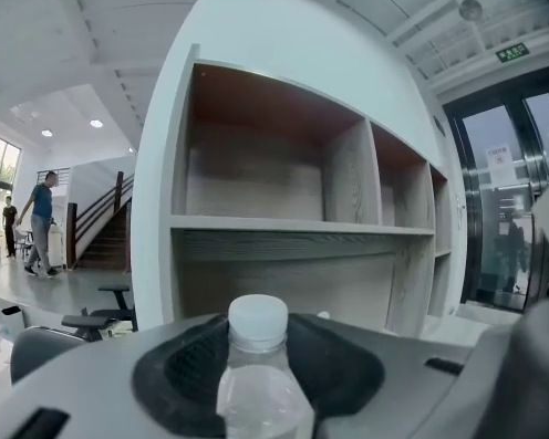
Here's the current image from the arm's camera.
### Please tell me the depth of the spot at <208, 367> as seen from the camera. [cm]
5.8cm

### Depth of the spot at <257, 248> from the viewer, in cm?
29.9cm

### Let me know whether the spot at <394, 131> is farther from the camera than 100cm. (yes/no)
No

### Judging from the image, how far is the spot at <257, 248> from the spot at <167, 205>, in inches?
7.3in

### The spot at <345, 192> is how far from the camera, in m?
0.327m

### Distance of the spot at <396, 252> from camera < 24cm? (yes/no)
No

